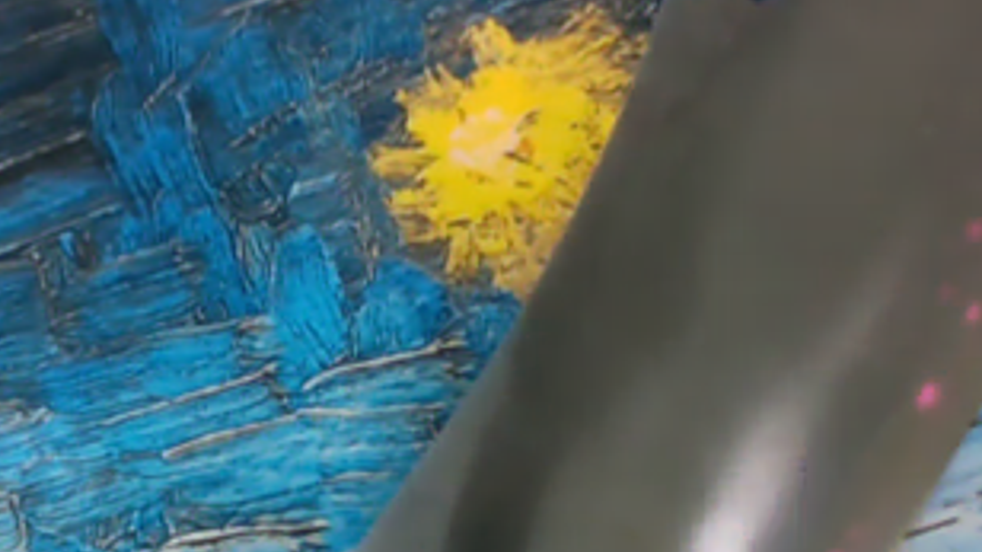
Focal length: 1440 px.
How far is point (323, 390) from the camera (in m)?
0.271
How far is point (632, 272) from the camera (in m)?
0.264
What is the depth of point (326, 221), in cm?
26.9
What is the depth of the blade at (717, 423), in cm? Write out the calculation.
Actual size ≈ 7.9 cm
Edge pixels: (520, 316), (904, 525)
Size in pixels = √((904 − 520)² + (525 − 316)²) = 437 px
Distance = focal length × actual size / size in pixels = 1440 × 7.9 / 437 = 26.0 cm
